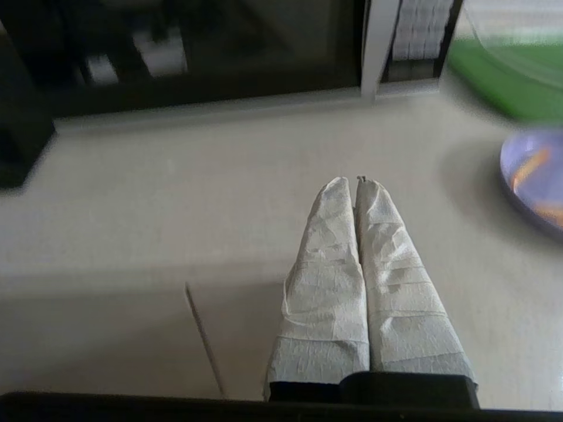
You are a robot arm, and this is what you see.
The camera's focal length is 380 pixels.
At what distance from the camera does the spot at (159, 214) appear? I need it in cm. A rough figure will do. Approximately 37 centimeters
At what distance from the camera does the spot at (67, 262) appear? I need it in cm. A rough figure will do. Approximately 34 centimeters
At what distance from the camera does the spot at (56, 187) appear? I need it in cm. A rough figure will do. Approximately 40 centimeters
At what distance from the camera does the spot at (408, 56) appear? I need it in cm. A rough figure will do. Approximately 48 centimeters
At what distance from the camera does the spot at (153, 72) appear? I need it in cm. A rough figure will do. Approximately 44 centimeters
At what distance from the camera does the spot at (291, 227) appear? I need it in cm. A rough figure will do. Approximately 36 centimeters
